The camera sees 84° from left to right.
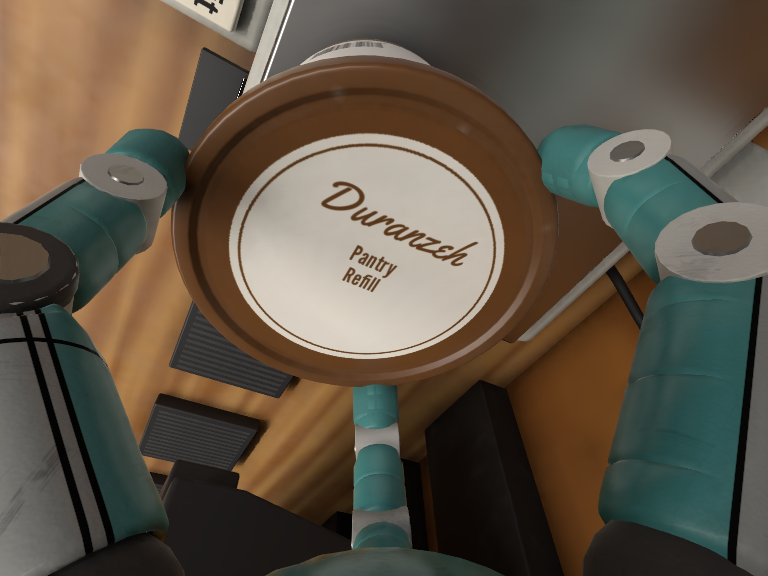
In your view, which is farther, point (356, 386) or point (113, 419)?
point (356, 386)

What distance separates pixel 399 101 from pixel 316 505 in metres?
0.848

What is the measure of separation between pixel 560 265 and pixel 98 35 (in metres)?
0.374

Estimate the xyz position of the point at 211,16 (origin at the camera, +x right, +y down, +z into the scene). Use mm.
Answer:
(-100, -158, 246)

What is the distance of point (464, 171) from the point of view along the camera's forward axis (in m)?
0.113

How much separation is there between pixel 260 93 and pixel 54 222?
0.165 feet

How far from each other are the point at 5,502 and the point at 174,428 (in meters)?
0.629

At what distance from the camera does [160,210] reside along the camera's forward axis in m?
0.096

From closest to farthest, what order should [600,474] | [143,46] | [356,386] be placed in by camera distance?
[356,386] < [143,46] < [600,474]

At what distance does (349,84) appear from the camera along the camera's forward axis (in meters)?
0.097

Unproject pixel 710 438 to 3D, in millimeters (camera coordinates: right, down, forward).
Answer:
(38, 17, 49)

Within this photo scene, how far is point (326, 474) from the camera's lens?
28.70 inches

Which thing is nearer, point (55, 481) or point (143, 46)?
point (55, 481)

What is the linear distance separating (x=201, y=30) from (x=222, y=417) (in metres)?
0.474

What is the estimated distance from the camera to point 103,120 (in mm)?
347

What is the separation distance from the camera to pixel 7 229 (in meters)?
0.066

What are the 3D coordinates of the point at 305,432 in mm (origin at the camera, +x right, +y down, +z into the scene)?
(-120, 220, 645)

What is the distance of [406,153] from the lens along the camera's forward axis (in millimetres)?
109

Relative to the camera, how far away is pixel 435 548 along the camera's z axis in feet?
1.973

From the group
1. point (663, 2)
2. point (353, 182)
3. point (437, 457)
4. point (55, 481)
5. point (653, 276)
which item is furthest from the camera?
point (437, 457)

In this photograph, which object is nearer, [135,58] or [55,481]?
[55,481]

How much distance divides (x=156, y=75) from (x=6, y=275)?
336mm

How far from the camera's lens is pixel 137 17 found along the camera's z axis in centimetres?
30.3
